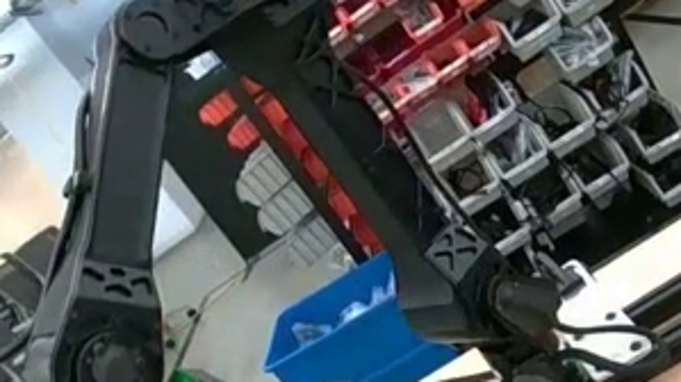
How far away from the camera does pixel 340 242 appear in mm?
2743

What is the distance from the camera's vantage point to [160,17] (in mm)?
430

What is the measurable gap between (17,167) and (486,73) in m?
3.70

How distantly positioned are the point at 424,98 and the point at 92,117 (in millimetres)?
1797

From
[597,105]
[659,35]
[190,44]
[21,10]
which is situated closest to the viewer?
[190,44]

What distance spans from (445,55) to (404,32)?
135 mm

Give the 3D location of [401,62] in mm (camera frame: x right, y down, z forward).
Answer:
(178, -364, 2188)

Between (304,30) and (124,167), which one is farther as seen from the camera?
(304,30)

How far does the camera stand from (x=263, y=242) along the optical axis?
14.031 ft

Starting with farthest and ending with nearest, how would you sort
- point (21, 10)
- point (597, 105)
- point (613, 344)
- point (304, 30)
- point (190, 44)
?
1. point (21, 10)
2. point (597, 105)
3. point (613, 344)
4. point (304, 30)
5. point (190, 44)

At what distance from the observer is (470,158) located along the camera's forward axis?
2138 millimetres

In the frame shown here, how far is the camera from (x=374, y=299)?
2.38 metres

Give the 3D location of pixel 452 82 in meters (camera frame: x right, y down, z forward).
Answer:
(0.319, -0.302, 2.153)

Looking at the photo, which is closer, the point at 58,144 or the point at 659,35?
the point at 659,35

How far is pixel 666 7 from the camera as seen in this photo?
13.992 feet

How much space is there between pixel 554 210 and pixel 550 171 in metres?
0.11

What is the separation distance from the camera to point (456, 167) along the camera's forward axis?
214.0cm

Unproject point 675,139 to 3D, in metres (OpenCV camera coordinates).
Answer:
(0.954, -0.143, 2.109)

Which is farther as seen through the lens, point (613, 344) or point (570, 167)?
point (570, 167)

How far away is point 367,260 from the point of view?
245.4 centimetres

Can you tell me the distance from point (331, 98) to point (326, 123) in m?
0.02

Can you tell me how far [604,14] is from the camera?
2.11 metres

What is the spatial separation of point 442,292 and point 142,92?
230mm
